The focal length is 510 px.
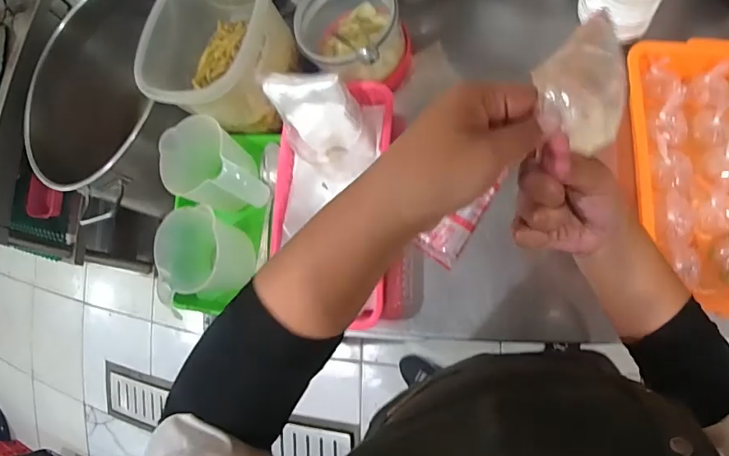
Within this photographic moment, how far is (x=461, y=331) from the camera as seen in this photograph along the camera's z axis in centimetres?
57.1

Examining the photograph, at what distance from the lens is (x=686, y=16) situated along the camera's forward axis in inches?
22.19

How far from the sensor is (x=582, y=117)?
0.855 feet

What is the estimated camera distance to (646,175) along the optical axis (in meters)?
0.444

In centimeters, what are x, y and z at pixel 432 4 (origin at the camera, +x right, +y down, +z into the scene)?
(8.1, -30.6, 64.6)

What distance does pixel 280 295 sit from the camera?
0.270m

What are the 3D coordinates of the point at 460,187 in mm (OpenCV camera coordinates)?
(47, -19, 241)

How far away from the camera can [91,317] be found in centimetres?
194.5

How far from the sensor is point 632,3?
44.8 centimetres

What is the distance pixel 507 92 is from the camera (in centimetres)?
25.6

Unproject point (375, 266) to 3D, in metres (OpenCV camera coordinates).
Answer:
(0.006, 0.020, 0.260)

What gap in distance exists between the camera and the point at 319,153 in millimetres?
617
